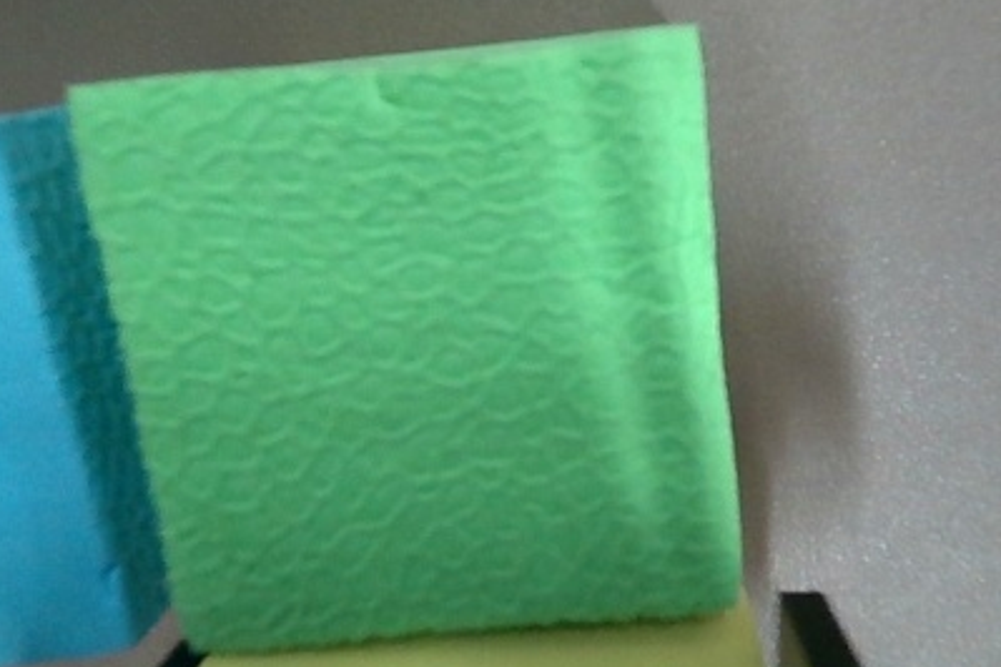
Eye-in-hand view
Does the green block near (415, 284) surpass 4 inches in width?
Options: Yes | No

No

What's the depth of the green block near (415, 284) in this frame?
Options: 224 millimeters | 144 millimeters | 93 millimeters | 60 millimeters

93 millimeters

